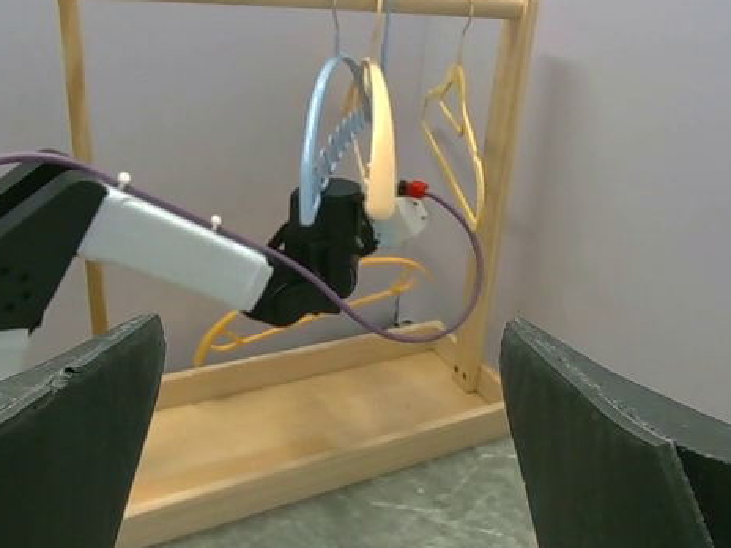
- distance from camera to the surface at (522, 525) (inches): 29
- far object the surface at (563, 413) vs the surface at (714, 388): surface at (714, 388)
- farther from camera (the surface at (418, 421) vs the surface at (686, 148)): surface at (418, 421)
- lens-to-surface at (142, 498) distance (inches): 28
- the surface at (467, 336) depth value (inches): 37
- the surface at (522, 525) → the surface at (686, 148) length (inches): 19
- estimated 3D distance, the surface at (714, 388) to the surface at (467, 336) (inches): 13
